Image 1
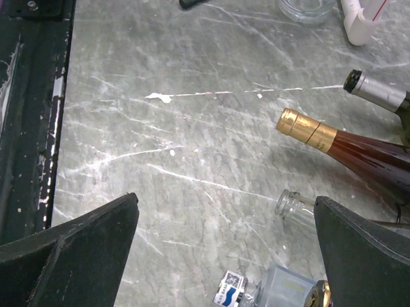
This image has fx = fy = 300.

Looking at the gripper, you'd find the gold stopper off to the right in this shot.
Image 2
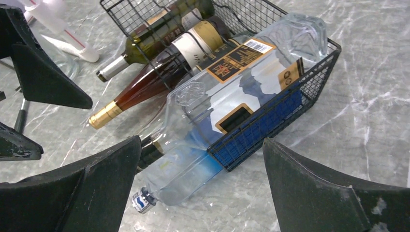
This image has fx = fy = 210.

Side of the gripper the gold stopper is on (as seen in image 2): left
